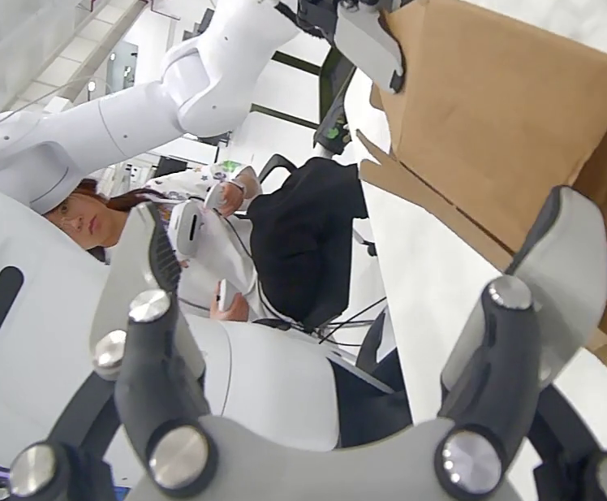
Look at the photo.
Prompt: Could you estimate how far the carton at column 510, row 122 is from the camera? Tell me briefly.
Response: I'd estimate 4.7 in.

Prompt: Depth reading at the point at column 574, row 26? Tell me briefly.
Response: I'd estimate 9.9 in.

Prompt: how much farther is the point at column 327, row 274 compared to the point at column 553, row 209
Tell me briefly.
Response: 35.4 in farther.

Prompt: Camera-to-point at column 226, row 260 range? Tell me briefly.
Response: Depth: 41.3 in.

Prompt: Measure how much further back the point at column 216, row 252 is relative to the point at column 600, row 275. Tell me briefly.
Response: Just about 38.3 in.

